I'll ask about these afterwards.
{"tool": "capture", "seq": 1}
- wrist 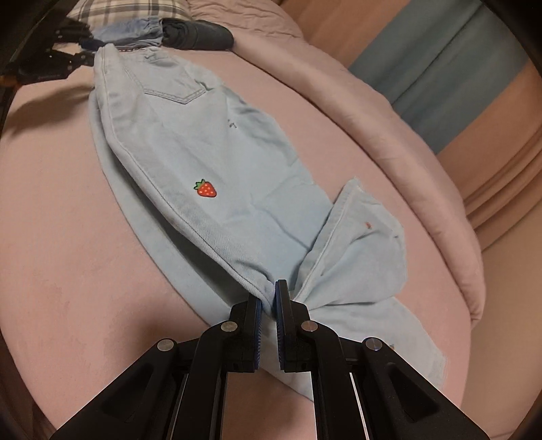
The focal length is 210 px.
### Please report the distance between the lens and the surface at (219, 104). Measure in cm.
25.7

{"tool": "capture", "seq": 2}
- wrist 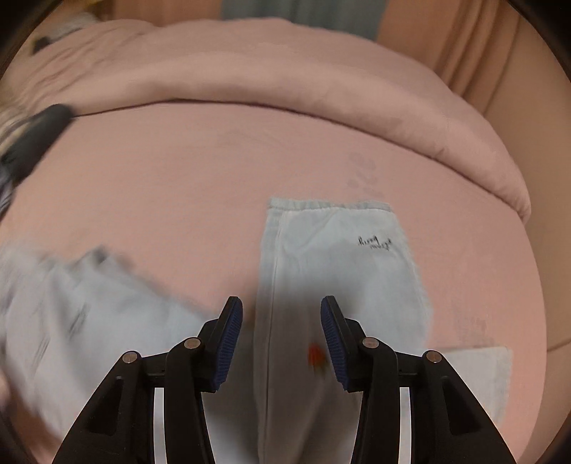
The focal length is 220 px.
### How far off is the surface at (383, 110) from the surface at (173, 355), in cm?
39.7

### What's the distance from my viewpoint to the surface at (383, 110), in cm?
28.5

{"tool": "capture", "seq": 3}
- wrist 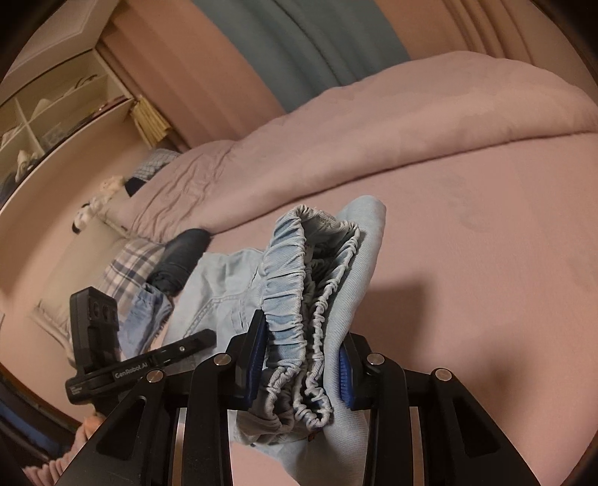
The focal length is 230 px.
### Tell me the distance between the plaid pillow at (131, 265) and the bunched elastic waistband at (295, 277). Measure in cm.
93.4

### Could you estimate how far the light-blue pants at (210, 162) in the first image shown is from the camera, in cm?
20.1

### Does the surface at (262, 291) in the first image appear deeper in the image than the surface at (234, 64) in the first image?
No

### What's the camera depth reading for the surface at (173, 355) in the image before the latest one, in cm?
6.9

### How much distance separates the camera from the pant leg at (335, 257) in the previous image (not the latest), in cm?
20.8

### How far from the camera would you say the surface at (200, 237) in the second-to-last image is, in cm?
20.7

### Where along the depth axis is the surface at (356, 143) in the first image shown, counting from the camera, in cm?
46.2

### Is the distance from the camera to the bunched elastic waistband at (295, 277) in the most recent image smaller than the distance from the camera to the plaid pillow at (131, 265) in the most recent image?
Yes

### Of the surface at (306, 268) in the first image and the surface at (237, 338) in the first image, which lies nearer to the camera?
surface at (237, 338) in the first image

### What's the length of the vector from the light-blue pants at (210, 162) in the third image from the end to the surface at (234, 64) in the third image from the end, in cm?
47.5

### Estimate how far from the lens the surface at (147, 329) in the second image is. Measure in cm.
15.7

